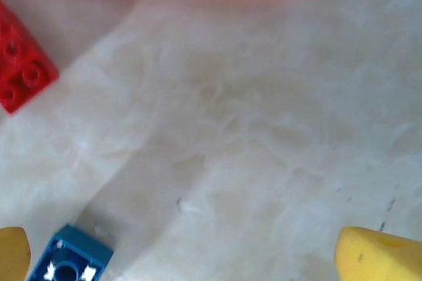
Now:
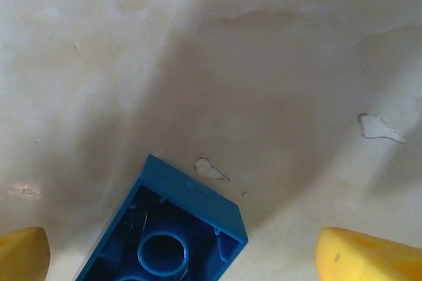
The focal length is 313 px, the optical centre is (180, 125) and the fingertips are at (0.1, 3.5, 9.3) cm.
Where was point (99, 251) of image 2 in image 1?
[33, 272]
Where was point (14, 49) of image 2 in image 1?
[1, 168]
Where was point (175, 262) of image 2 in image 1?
out of view
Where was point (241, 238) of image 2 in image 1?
[104, 264]
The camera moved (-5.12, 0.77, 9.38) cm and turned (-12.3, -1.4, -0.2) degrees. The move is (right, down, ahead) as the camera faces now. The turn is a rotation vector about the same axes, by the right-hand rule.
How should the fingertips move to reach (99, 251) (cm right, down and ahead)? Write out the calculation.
Match in image 1: (33, 272)
Lens distortion: small
Corrected for the turn = (33, 272) rotated by (12.3, 1.4, 0.2) degrees = (52, 195)
Parallax in y = 195 - 251 = -56 px
Pixels from centre = 195 - 125 = 70 px
Depth = (focal length * move down - pixels from centre * move ahead) / parallax = (313 * 0.77 - 70 * 9.38) / (-56) = (241.01 - 656.6) / (-56) = -415.59 / (-56) = 7.4 cm
Right of the camera = (x - centre x) * depth / focal length = (99 - 180) * 7.4 / 313 = -1.9 cm
Down from the camera = (y - centre y) * depth / focal length = (251 - 125) * 7.4 / 313 = 3.0 cm
From the fingertips = (right, down, depth) - fingertips = (-1.9, 3.0, 7.4) - (0.1, 3.5, 9.3) = (-2.0, -0.5, -1.9) cm
Would the fingertips close on that exact spot? maybe
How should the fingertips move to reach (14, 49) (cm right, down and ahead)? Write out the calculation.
Match in image 1: (1, 168)
Lens distortion: small
Corrected for the turn = (1, 168) rotated by (12.3, 1.4, 0.2) degrees = (12, 100)
Parallax in y = 100 - 49 = 51 px
Pixels from centre = 100 - 125 = -25 px
Depth = (focal length * move down - pixels from centre * move ahead) / parallax = (313 * 0.77 - (-25) * 9.38) / 51 = (241.01 - (-234.5)) / 51 = 475.51 / 51 = 9.3 cm
Right of the camera = (x - centre x) * depth / focal length = (14 - 180) * 9.3 / 313 = -4.9 cm
Down from the camera = (y - centre y) * depth / focal length = (49 - 125) * 9.3 / 313 = -2.3 cm
From the fingertips = (right, down, depth) - fingertips = (-4.9, -2.3, 9.3) - (0.1, 3.5, 9.3) = (-5.0, -5.8, 0.0) cm
Would the fingertips close on that exact spot? no
